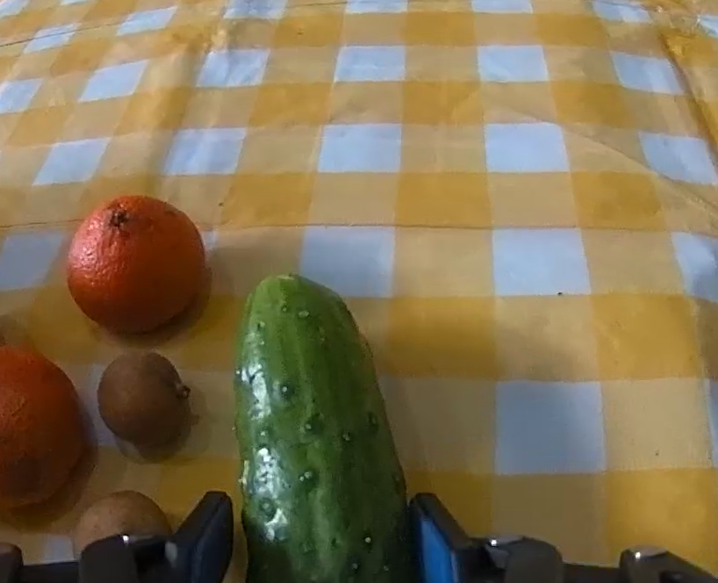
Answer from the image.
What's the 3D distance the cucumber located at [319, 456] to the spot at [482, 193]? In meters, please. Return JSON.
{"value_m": 0.132}
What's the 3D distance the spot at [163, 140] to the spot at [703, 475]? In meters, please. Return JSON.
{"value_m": 0.232}
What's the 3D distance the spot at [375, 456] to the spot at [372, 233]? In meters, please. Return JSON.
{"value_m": 0.105}
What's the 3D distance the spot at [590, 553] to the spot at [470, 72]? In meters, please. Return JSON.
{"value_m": 0.200}
